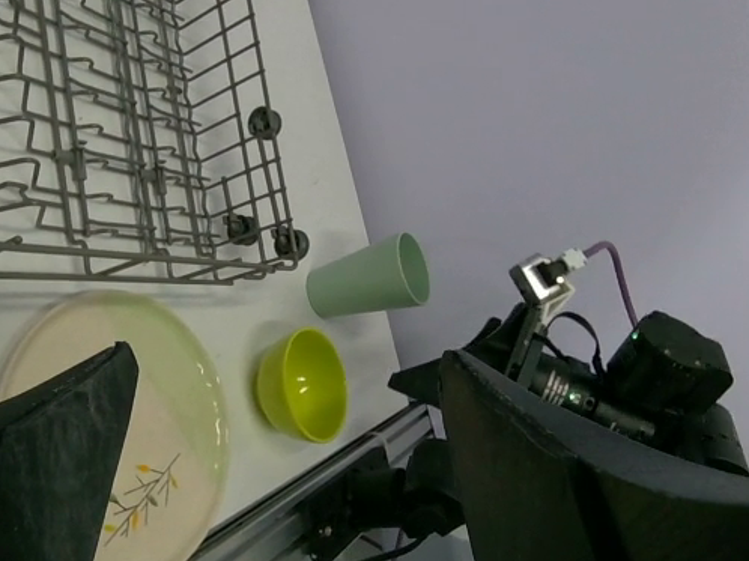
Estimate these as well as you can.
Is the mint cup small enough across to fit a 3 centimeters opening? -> No.
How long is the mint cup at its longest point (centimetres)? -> 14.6
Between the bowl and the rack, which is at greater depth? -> bowl
